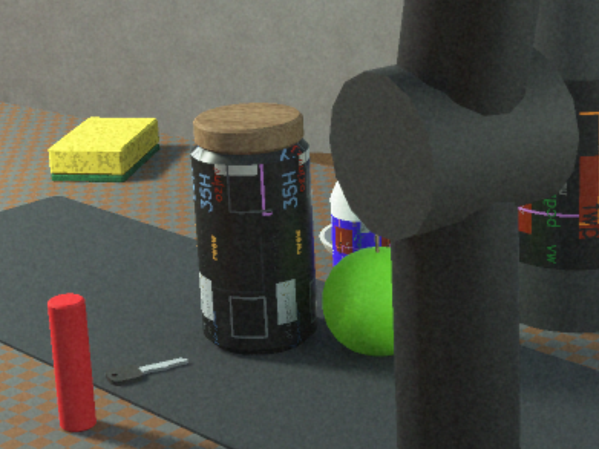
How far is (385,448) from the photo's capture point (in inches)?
31.57

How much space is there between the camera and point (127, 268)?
1.07 m

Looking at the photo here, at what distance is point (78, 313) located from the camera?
81.9cm

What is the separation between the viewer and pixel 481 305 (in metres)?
0.63

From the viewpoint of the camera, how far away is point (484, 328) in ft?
2.07

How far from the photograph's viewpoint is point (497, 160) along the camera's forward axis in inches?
23.59

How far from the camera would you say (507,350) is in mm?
640

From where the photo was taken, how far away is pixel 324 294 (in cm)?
90.5

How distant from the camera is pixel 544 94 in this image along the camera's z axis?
614mm
